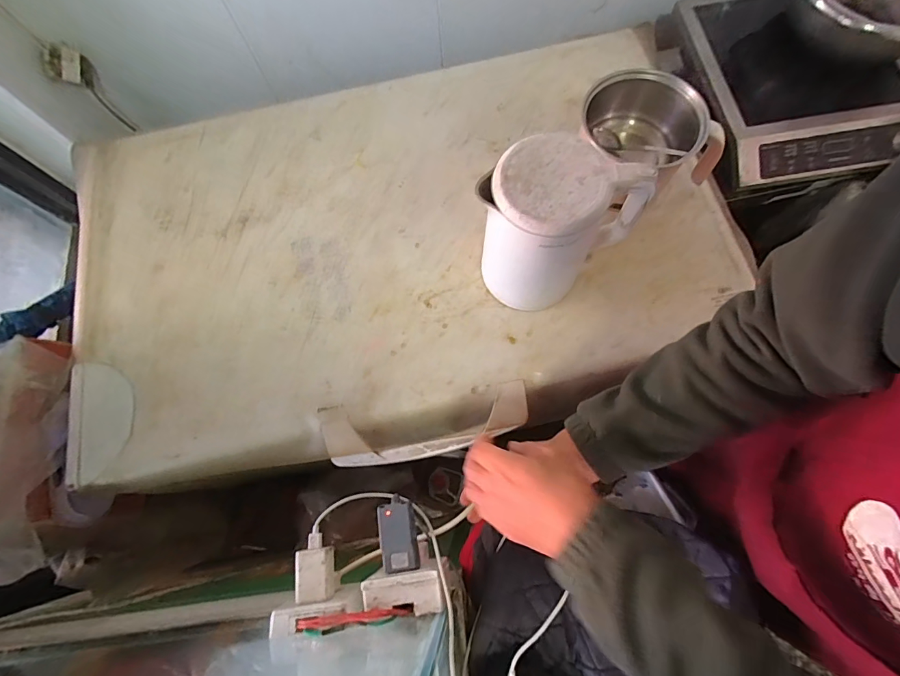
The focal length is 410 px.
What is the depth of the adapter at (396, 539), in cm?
47.4
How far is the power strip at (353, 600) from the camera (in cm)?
44.4
